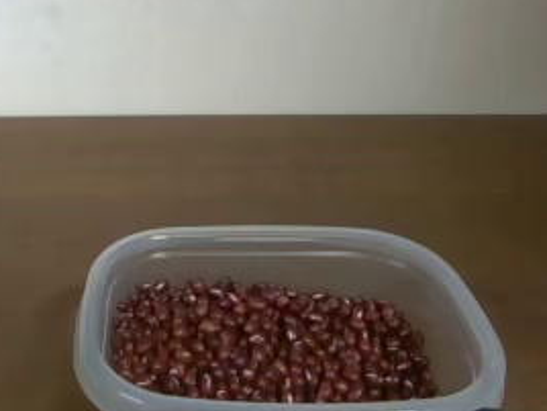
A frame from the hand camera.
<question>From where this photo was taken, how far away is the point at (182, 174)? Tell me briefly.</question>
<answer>Close to 51.8 centimeters.</answer>
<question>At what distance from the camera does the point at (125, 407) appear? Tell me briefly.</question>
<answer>Approximately 22.3 centimeters.</answer>
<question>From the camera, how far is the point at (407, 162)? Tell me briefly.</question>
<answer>The camera is 56.5 centimeters from the point at (407, 162).</answer>
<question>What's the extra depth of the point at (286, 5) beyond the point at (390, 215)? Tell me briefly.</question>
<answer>8.6 centimeters farther.</answer>
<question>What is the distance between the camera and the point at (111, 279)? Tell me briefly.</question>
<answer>Close to 28.5 centimeters.</answer>
